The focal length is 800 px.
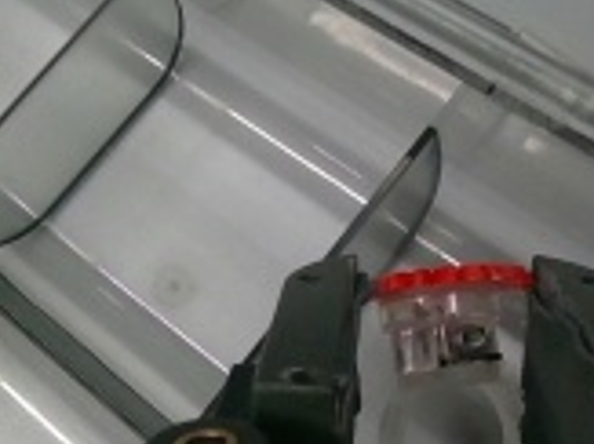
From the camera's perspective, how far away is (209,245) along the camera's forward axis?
142 millimetres

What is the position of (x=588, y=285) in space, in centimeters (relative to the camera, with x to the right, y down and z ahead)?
(3.3, 0.7, 8.8)

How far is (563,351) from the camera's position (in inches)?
3.15

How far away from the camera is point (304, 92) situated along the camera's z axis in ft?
0.48

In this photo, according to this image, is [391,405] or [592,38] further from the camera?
[592,38]

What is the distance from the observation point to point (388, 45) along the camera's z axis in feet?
0.48

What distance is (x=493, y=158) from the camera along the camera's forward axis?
5.08 inches

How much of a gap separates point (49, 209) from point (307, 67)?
0.179 ft

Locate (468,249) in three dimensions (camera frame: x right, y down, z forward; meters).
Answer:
(0.028, 0.005, 0.129)

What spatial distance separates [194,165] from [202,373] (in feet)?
0.13

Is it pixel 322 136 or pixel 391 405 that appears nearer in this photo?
pixel 391 405

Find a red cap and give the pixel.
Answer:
(453, 278)

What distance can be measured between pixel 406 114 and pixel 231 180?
0.110ft

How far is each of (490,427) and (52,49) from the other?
4.62 inches

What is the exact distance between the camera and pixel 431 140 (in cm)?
11.5

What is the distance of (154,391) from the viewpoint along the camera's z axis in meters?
0.14

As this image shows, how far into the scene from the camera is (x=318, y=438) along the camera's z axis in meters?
0.07

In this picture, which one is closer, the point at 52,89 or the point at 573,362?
the point at 573,362
